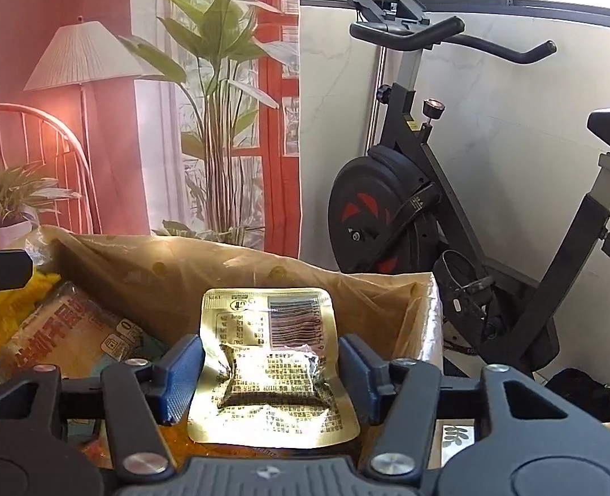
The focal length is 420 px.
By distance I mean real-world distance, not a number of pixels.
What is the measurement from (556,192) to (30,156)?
3.971ft

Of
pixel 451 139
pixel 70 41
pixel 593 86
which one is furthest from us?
pixel 451 139

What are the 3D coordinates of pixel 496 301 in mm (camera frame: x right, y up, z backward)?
(428, -120, -869)

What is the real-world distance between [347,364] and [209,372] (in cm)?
4.4

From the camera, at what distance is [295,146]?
0.994 meters

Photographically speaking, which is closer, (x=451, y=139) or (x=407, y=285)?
(x=407, y=285)

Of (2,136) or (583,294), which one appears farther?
(583,294)

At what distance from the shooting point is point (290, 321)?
143 mm

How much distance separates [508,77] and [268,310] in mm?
1110

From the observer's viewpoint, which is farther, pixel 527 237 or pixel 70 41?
pixel 527 237

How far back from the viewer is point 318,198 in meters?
1.403

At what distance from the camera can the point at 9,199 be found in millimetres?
685

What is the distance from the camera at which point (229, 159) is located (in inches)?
36.07

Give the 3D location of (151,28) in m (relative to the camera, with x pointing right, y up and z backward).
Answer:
(-0.290, 0.426, -0.698)

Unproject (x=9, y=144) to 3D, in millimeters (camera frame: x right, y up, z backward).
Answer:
(-558, 198, -644)

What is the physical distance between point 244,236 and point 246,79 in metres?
0.383

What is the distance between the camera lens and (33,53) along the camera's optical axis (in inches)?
23.44

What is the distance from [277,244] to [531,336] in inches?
26.11

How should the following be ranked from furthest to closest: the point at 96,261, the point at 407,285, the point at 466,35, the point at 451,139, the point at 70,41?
the point at 451,139 → the point at 466,35 → the point at 70,41 → the point at 96,261 → the point at 407,285

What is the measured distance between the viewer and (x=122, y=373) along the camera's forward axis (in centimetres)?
8.5

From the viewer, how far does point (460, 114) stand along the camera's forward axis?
45.71 inches

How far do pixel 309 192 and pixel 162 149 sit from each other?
25.41 inches

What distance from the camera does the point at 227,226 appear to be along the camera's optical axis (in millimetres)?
995
